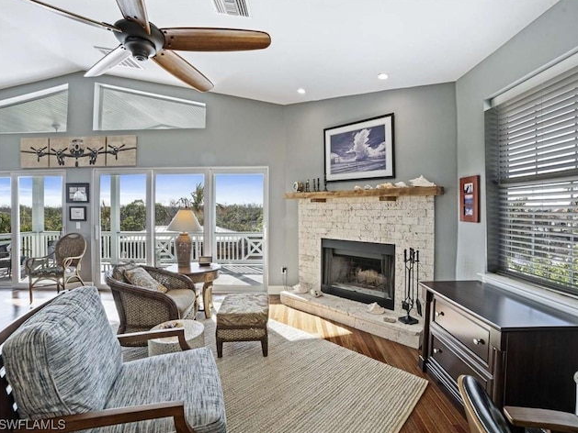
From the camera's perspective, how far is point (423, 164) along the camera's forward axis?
3.49 m

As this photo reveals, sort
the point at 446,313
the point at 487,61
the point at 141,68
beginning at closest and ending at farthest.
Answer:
the point at 446,313, the point at 487,61, the point at 141,68

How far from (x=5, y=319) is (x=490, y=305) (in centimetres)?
522

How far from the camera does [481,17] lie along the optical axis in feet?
7.43

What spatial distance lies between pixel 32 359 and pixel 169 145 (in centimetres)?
419

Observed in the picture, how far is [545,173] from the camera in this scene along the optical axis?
7.23 ft

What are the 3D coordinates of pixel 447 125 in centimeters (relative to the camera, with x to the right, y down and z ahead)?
(175, -101, 334)

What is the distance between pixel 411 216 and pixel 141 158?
4177 mm

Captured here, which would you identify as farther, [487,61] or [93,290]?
[487,61]

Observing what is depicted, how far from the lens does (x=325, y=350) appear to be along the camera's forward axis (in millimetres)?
2927

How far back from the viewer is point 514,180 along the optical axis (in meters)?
2.51

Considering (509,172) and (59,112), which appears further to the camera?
(59,112)

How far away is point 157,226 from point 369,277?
11.3 feet

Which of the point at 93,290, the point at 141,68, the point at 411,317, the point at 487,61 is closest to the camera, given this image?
the point at 93,290

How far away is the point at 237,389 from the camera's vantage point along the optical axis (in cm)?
230

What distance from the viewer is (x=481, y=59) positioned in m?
2.80

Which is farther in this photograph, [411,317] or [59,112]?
[59,112]

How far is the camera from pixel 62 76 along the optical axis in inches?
197

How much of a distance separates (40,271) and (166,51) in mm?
4120

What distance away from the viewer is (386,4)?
7.41 feet

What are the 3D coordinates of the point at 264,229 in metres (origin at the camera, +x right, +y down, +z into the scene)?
(-0.39, 0.21, 4.79)

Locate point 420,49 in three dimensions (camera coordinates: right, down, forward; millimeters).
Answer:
(1213, -1540, 2784)

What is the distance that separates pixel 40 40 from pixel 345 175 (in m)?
4.34
